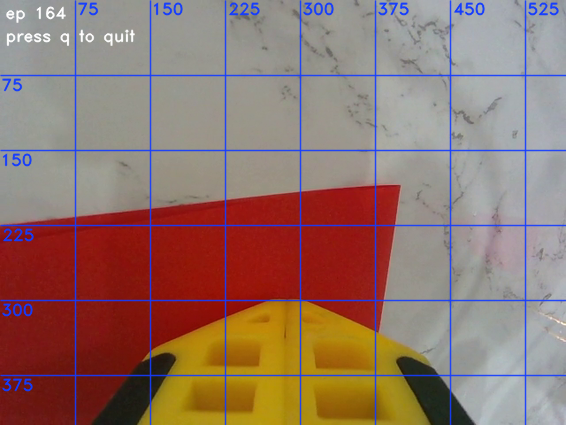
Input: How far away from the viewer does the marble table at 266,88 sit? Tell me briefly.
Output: 7.4 cm from the camera.
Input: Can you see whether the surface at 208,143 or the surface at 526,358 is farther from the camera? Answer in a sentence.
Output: The surface at 526,358 is further.
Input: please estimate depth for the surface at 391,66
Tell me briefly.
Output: Looks like 9.1 cm.
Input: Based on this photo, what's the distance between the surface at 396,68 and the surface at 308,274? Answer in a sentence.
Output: That's roughly 6.0 cm.
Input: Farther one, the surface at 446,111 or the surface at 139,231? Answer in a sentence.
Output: The farther one is the surface at 446,111.
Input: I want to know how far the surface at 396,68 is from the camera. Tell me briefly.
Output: 9.2 cm, roughly.
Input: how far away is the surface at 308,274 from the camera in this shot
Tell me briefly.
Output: About 9.4 cm from the camera.
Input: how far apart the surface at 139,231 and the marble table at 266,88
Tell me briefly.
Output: 3.9 cm or so.
